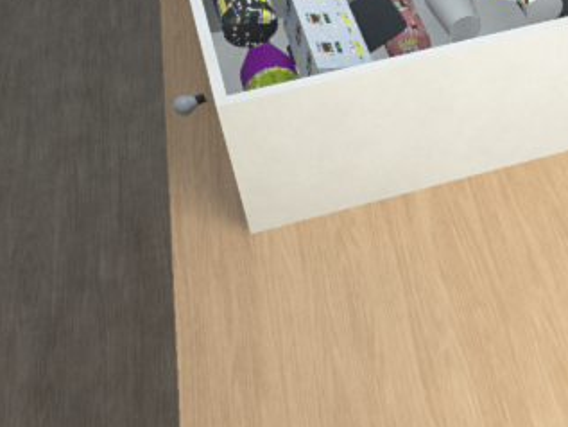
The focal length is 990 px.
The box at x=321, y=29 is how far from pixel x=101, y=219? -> 1.01 m.
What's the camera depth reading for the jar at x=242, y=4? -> 1.32 m.
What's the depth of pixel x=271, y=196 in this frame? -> 1.21 m.
